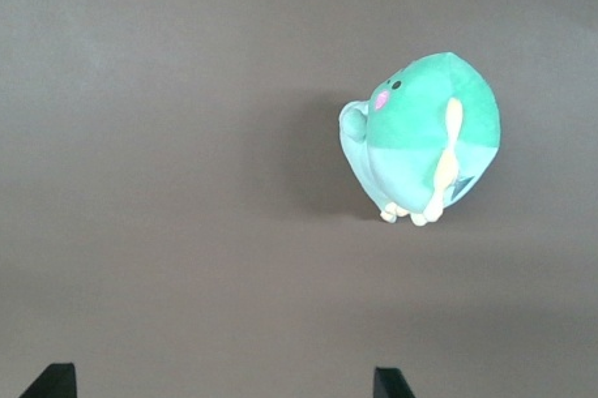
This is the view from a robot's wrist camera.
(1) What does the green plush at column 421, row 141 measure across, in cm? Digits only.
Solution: 10.8
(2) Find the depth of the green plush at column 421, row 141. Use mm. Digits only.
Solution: 383
